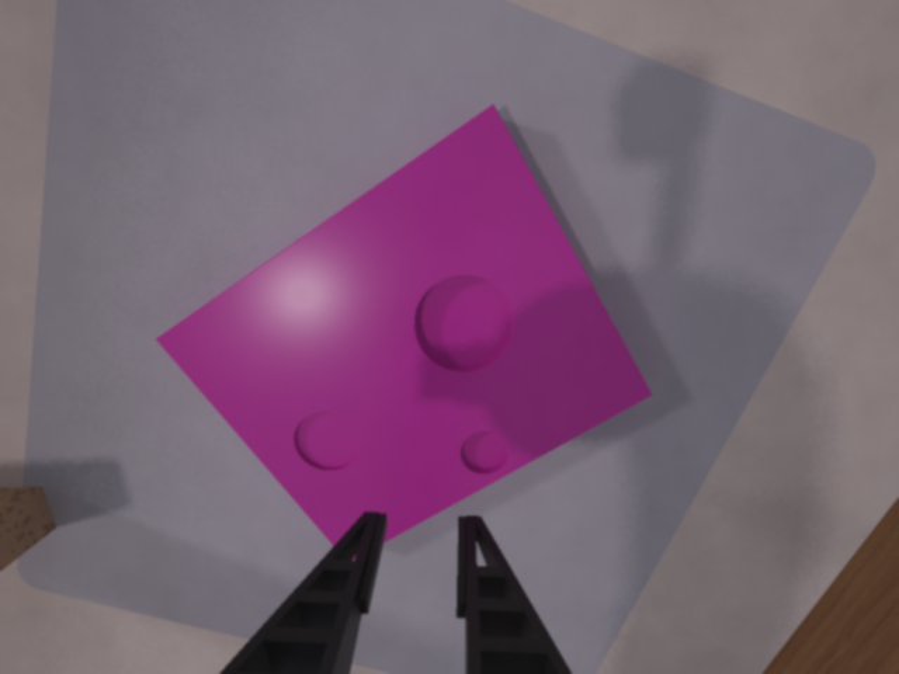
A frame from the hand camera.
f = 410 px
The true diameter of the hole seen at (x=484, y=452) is 2.5 cm.
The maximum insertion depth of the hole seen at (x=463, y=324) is 0.8 cm.
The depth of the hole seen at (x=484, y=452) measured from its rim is 0.5 cm.
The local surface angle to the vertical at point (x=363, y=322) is 90 degrees.
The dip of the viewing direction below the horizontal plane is 75 degrees.
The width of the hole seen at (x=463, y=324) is 4.7 cm.
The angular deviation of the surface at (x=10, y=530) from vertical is 0 degrees.
